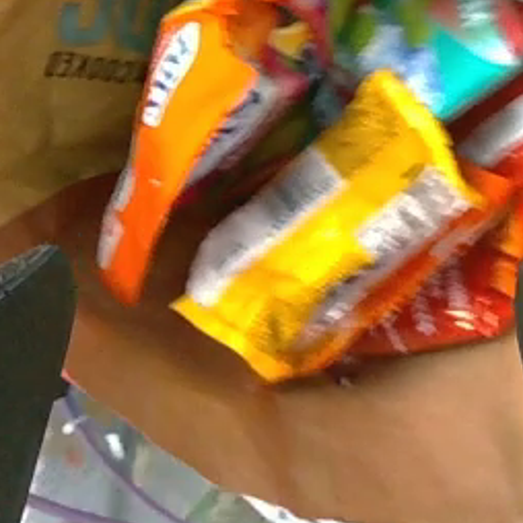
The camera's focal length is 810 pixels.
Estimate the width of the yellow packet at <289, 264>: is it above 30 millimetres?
yep
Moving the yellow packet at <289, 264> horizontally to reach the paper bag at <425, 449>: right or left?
right
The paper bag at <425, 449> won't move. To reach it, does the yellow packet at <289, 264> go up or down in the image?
down
